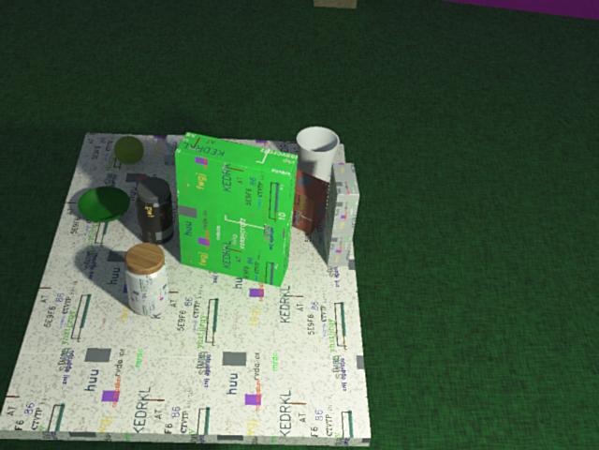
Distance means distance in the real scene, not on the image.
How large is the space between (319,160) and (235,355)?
1.594ft

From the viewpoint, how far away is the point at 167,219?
1.462 meters

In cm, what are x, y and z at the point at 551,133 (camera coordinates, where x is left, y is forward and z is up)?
(-110.2, 332.1, 39.9)

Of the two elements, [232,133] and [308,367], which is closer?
[308,367]

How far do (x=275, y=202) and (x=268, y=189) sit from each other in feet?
0.097

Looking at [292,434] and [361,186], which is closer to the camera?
[292,434]

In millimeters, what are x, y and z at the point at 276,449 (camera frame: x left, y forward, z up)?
(64, 2137, -630)

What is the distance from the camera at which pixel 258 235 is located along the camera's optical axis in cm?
136.4

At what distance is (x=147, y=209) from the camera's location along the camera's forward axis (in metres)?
1.428

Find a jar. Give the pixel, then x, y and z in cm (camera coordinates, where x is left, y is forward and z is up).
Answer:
[154, 211], at (27.2, 143.1, 2.6)

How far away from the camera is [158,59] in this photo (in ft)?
11.586

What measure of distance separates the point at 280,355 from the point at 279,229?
22.1cm

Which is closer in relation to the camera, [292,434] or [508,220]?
[292,434]

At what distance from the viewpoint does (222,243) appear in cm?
140.1

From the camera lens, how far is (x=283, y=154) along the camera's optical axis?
1.292 meters

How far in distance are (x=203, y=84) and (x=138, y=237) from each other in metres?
2.006

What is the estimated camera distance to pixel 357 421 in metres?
1.247

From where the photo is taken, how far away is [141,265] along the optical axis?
1296mm
